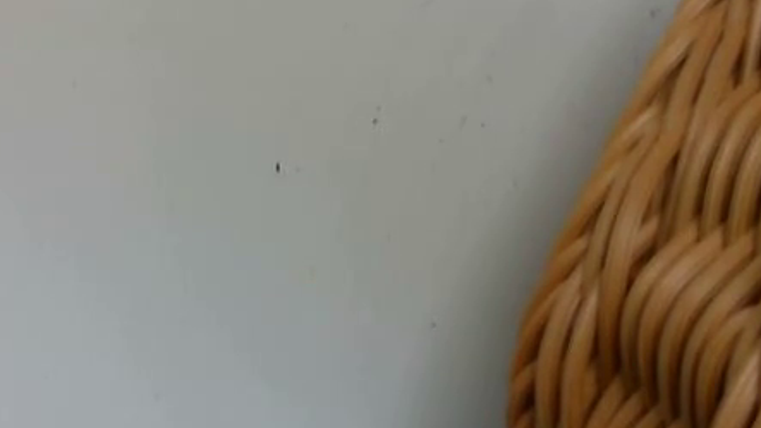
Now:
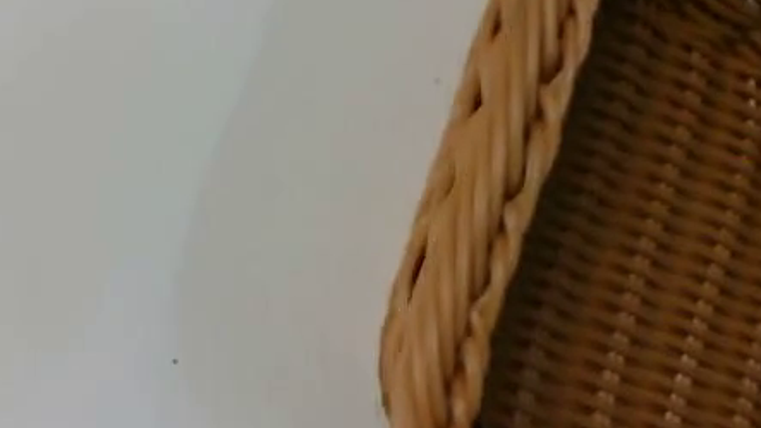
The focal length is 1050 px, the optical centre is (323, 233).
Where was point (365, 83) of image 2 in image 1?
out of view
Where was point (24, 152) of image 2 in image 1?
out of view
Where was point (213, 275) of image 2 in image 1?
out of view
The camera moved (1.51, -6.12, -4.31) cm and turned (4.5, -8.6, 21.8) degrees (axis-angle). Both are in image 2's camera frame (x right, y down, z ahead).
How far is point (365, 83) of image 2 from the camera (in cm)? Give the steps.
In image 1: out of view, so can't triangulate
Depth by eye ≈ 26.5 cm
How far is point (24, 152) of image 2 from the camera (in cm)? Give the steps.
In image 1: out of view, so can't triangulate
Depth by eye ≈ 22.8 cm
